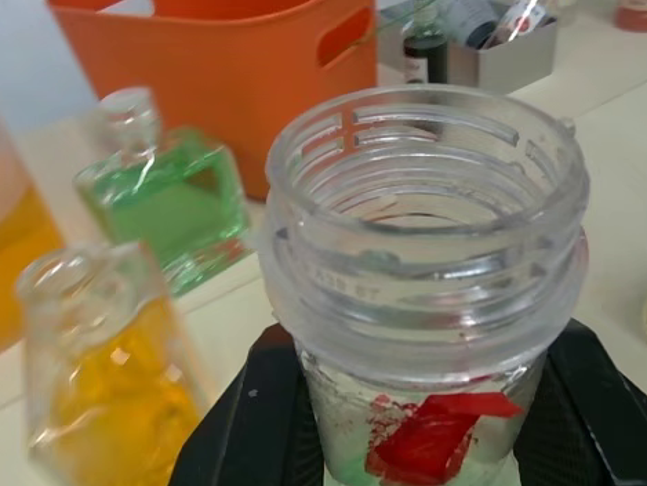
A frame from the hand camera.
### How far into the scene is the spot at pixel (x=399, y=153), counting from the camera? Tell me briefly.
From where the picture was taken, the spot at pixel (x=399, y=153) is about 80mm away.

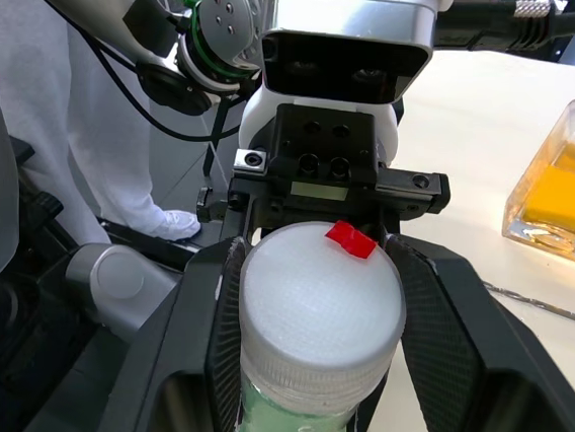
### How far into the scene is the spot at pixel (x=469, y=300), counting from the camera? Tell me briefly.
From where the picture was taken, the spot at pixel (x=469, y=300) is about 67mm away.

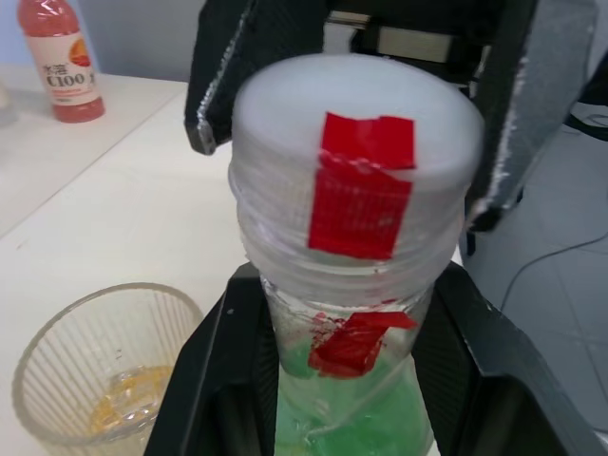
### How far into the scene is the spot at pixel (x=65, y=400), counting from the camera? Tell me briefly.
From where the picture was taken, the spot at pixel (x=65, y=400) is about 153mm away.

